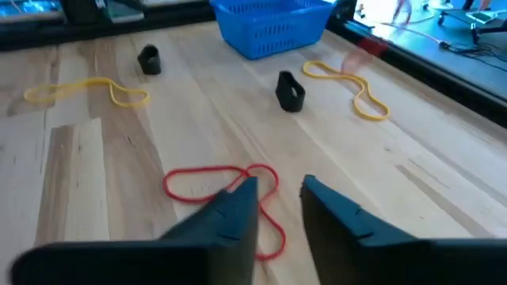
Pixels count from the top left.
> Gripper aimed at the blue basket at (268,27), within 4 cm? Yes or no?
No.
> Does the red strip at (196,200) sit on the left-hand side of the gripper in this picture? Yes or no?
Yes.
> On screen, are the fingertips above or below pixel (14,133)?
Below.
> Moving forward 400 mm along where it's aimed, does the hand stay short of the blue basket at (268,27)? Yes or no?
No.
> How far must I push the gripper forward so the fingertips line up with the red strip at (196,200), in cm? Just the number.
6.7
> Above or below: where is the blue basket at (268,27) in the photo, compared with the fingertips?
Above.
